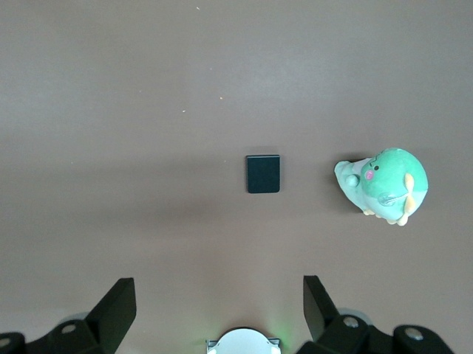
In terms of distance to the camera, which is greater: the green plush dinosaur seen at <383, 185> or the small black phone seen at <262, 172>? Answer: the small black phone
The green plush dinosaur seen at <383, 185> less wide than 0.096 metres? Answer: no
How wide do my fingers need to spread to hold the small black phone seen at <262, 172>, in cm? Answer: 7.5 centimetres
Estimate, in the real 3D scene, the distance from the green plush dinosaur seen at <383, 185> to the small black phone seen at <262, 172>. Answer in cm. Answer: 24.3 centimetres
